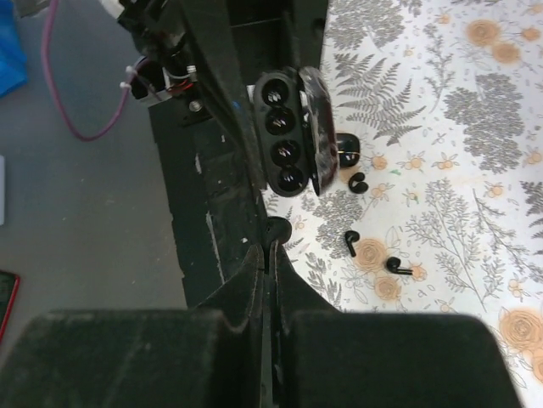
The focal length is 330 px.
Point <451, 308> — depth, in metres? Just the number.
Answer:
0.367
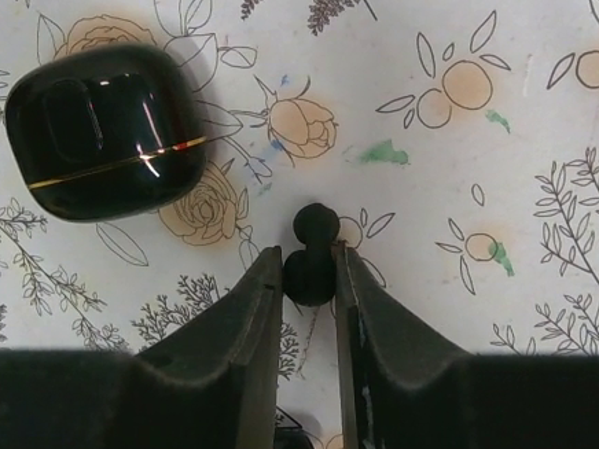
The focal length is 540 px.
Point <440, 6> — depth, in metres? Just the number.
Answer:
0.126
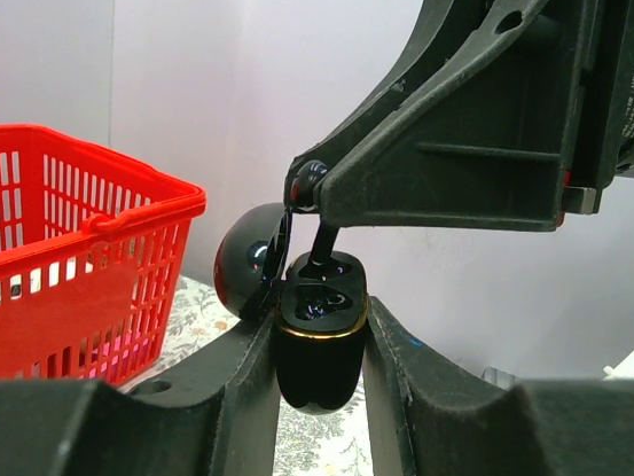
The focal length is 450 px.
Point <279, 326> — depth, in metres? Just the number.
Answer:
0.113
